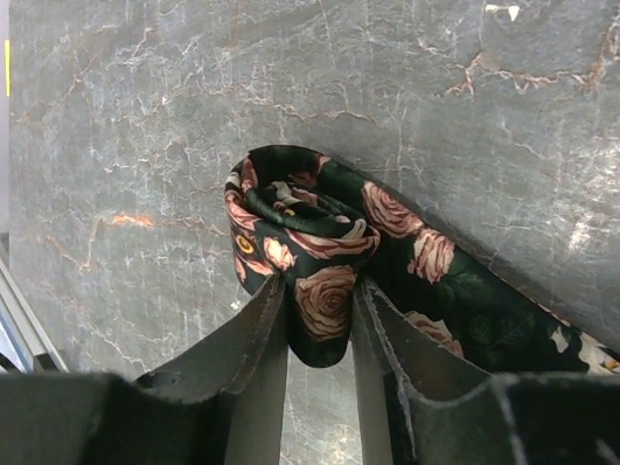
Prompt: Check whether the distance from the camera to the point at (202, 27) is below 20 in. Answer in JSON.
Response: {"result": true}

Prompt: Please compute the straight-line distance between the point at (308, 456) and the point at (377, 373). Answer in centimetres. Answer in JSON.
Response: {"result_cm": 12.6}

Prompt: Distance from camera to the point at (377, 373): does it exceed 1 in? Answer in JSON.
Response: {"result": true}

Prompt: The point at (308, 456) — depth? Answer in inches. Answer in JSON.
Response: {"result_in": 7.4}

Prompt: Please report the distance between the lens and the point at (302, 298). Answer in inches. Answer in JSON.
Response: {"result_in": 5.1}

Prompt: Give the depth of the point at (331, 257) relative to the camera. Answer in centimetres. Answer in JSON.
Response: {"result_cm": 12.5}

